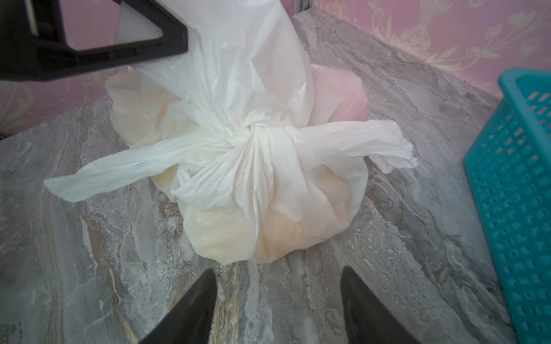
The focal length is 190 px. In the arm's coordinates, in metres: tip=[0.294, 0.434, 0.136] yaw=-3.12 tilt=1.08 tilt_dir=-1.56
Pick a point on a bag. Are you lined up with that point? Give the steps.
Bag: at (242, 129)
Going straight down, the gripper lands at: (275, 296)
Gap right in the image ≈ -0.024 m
Gap up in the image ≈ 0.084 m
Image right, in the arm's axes = (cos(yaw), sin(yaw)) = (cos(-3.12), sin(-3.12)) = (-1.000, -0.022)
Image up, in the arm's axes = (-sin(yaw), cos(yaw)) = (0.022, -1.000)
Move = gap right × image right + gap up × image up = -0.024 × (-1.000, -0.022) + 0.084 × (0.022, -1.000) = (0.026, -0.083) m
Goal = tip + move = (0.294, 0.434) + (0.026, -0.083) = (0.320, 0.351) m
Distance to move = √(0.026² + (-0.083)²) = 0.087 m
Lined up (within 0.02 m)? 0.087 ≥ 0.02, so no
